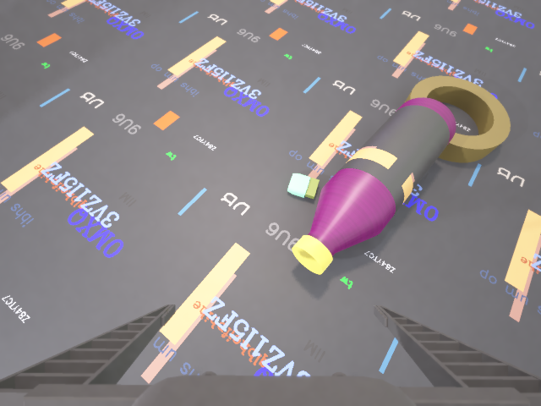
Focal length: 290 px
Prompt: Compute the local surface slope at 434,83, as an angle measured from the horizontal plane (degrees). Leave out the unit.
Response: 1

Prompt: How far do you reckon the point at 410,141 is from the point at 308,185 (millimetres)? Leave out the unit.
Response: 97

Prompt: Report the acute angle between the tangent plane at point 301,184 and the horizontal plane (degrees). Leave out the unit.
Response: 1

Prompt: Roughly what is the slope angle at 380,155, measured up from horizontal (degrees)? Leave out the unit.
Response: 17

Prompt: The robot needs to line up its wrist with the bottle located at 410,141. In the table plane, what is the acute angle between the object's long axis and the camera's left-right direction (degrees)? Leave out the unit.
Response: 48

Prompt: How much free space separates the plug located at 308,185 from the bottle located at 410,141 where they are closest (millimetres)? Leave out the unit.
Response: 10

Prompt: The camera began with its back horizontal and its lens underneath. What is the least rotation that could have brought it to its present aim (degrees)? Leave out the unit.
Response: 28

